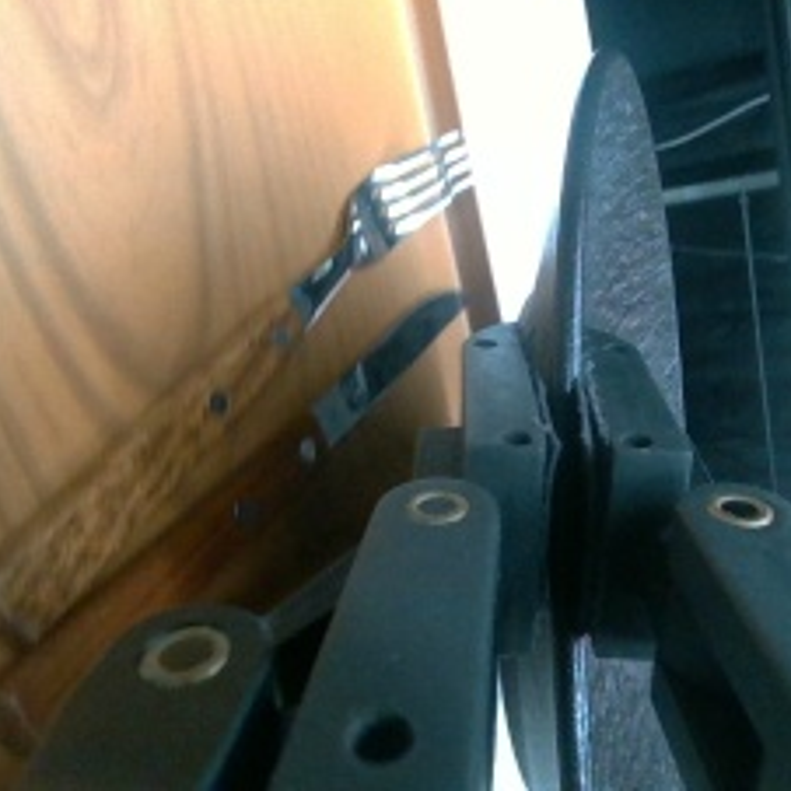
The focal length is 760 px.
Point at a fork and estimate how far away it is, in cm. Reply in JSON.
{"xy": [414, 187], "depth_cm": 26.9}
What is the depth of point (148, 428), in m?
0.168
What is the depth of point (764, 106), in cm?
158.2
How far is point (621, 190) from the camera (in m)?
0.188
